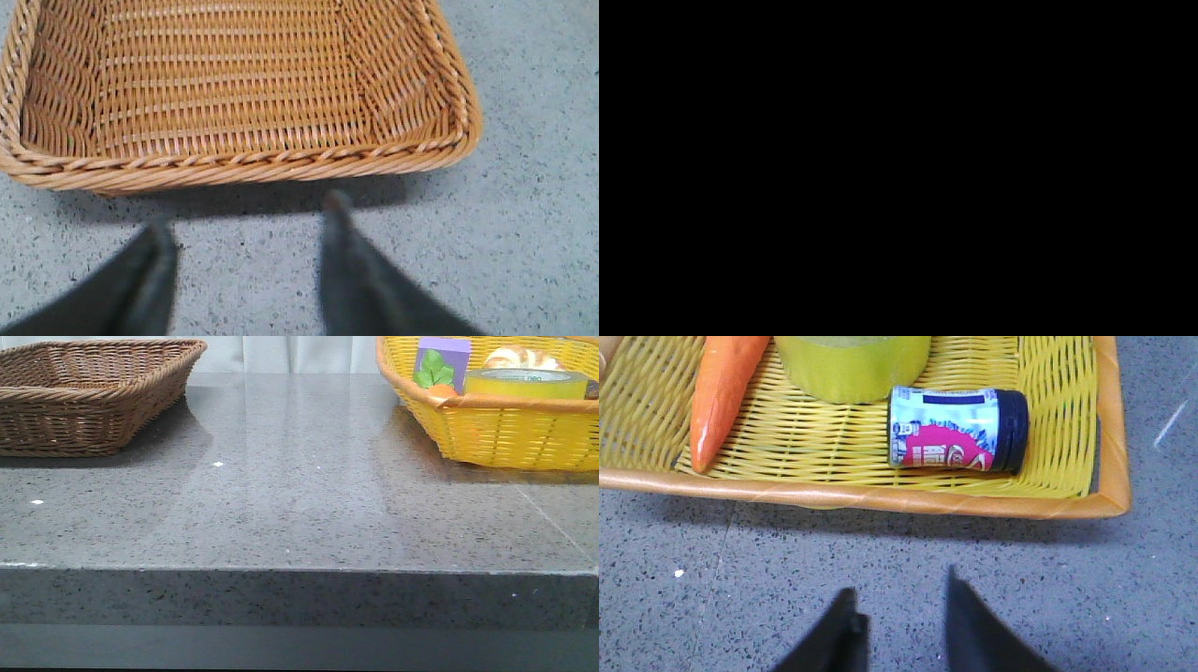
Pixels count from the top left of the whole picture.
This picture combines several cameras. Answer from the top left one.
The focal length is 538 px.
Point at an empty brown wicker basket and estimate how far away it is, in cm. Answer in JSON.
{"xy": [236, 158], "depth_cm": 24.9}
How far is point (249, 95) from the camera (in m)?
0.339
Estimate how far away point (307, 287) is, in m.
0.283
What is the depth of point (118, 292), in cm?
8.6
